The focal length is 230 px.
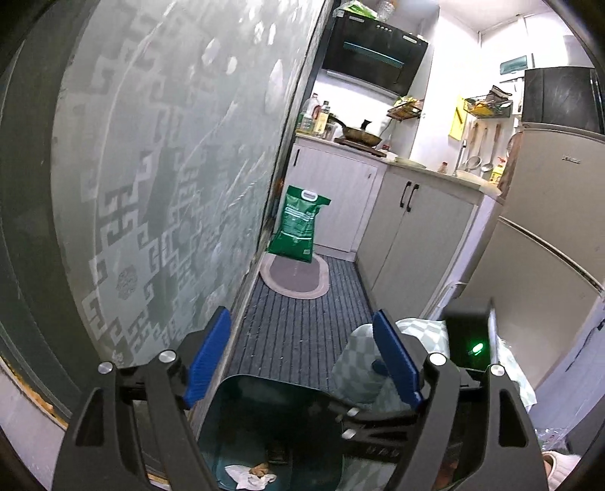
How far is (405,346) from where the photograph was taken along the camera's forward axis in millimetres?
80

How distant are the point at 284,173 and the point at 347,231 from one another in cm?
55.8

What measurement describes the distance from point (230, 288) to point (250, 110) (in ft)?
1.513

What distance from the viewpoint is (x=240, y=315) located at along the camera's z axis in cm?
80.2

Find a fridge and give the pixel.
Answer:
(544, 212)

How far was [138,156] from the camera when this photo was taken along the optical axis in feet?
0.410

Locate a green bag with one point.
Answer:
(298, 229)

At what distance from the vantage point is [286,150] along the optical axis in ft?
4.396

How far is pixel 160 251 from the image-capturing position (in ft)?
0.651

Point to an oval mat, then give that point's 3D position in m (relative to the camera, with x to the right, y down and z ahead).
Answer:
(295,276), at (-0.029, 0.137, 1.233)

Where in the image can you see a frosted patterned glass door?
(159, 181)

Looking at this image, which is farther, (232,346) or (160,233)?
(232,346)

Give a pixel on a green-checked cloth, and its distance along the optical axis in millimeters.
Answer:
(363, 363), 362 millimeters

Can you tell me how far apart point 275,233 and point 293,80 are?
97.1 cm

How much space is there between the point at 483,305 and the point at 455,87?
1.740m

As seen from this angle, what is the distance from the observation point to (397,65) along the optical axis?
1252 millimetres

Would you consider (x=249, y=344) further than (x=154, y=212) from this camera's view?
Yes

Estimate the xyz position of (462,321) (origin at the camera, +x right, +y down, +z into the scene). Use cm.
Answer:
(8.6, 3.8, 9.7)

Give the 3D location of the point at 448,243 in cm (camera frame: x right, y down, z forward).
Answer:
(47.1, -2.4, 63.5)

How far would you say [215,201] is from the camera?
12.93 inches

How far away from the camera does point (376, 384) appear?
340 millimetres
